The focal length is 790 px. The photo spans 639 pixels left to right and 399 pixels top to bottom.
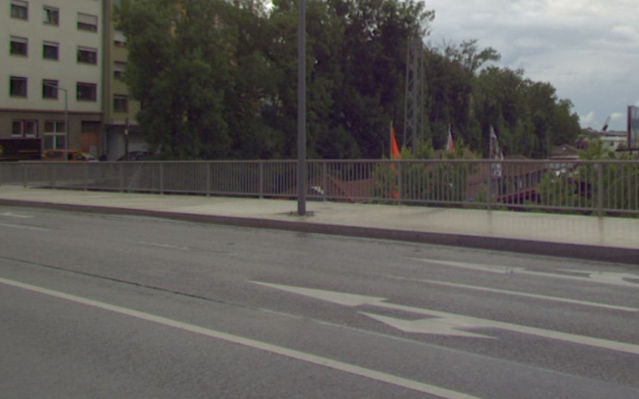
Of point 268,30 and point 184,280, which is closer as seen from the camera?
point 184,280

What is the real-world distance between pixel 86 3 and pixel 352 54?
23.9 meters

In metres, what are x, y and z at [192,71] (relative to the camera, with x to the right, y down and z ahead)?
(-7.65, -7.71, 49.63)

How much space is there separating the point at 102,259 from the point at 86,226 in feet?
22.6

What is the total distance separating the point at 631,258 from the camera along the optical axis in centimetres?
1061

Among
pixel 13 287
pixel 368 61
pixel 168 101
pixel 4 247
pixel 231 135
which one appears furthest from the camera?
pixel 368 61

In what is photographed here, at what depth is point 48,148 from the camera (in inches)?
2840

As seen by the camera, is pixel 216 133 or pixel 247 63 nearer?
pixel 216 133

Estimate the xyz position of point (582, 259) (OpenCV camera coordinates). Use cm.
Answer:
(371, 83, 1094)

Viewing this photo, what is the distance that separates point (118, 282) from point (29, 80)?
191 feet

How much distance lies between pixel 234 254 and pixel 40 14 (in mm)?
57413

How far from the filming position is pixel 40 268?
46.3 feet

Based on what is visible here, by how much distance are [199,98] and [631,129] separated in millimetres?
29230

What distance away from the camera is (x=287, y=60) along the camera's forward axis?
63.3 meters

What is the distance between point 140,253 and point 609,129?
20.6m

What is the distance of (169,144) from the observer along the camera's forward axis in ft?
171

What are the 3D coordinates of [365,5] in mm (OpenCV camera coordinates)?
(4352, -17612, 72836)

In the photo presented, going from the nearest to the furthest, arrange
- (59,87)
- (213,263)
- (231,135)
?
(213,263) < (231,135) < (59,87)

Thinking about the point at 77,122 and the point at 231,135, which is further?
the point at 77,122

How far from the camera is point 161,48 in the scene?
49.9 metres

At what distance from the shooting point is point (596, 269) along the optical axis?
1038 cm

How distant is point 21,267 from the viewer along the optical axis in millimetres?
14383

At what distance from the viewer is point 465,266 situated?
1208 cm
